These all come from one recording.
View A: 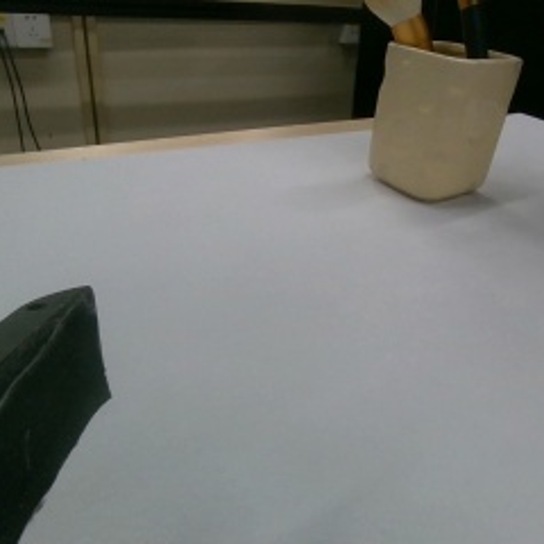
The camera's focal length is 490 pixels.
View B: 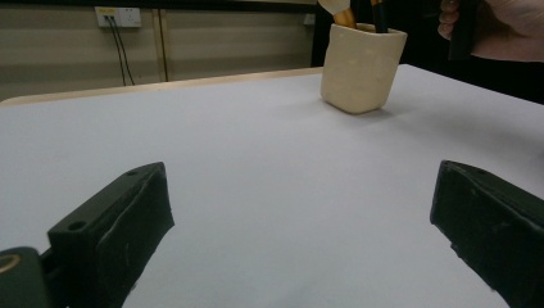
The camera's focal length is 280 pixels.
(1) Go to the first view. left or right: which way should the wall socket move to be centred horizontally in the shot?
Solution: right
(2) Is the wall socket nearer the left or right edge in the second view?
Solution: left
